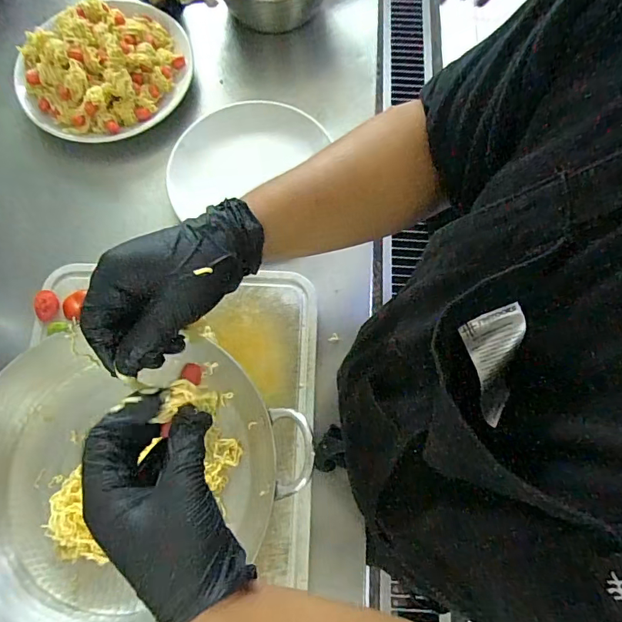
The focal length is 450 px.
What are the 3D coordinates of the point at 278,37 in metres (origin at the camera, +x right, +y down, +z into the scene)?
(-0.053, -0.440, 0.746)

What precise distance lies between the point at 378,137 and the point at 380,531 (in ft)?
1.034

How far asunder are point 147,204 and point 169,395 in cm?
42.6

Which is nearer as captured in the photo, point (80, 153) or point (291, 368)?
point (291, 368)

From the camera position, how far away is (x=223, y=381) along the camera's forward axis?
502 mm

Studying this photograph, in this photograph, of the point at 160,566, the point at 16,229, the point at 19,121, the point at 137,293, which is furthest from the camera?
the point at 19,121

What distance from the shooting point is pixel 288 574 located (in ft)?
1.515

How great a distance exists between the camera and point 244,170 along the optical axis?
627 millimetres

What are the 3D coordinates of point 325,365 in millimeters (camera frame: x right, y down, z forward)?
(19, 72, 594)

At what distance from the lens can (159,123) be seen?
659 millimetres

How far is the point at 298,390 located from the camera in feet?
1.726

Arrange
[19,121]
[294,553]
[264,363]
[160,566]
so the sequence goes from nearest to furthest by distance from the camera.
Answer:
[160,566], [294,553], [264,363], [19,121]

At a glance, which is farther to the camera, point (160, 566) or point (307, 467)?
point (307, 467)

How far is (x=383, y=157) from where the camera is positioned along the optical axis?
13.87 inches

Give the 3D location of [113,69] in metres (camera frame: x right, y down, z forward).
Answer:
(-0.275, -0.334, 0.630)

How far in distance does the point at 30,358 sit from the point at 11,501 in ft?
0.504

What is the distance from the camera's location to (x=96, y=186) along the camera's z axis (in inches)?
24.90

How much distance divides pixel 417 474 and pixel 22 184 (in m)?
0.673

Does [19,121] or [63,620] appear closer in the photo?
[63,620]

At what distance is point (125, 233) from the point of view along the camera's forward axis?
640 mm

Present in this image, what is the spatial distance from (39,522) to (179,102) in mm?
584

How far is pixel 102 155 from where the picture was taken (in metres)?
0.644

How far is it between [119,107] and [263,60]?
26.5 cm
